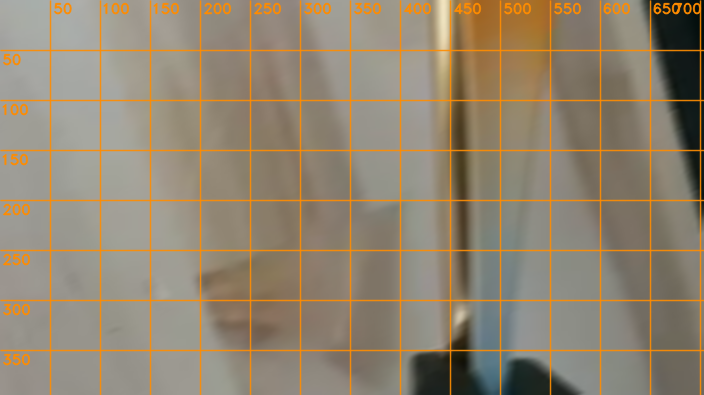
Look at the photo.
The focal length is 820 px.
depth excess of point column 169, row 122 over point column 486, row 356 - 5.0 cm.
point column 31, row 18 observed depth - 14.2 cm.
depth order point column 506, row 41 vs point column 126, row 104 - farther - Point column 126, row 104.
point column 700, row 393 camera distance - 16.4 cm.
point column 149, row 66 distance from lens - 14.5 cm.
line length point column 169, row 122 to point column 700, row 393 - 11.9 cm.
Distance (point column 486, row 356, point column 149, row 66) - 8.2 cm.
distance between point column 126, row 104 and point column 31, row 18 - 2.0 cm.
